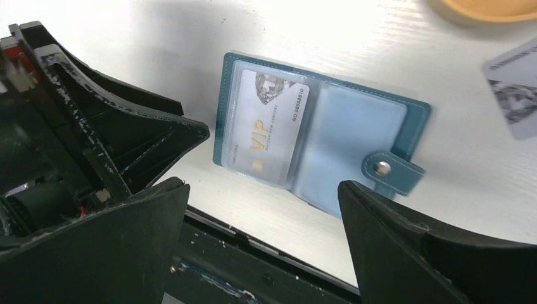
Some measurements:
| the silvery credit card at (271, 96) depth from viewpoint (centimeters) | 20.7 |
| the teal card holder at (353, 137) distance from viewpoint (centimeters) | 18.9 |
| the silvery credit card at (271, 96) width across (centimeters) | 5.4 |
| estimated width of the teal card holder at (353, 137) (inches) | 3.8 |
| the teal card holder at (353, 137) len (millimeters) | 165 |
